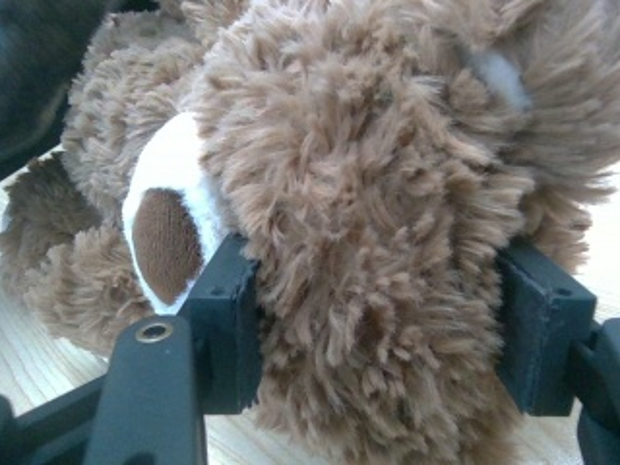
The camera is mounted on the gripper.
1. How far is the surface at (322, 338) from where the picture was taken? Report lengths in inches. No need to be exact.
Around 3 inches.
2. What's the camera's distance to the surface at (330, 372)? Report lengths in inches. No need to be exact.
Around 3 inches.
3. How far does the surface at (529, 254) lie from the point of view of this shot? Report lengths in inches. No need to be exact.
Around 3 inches.
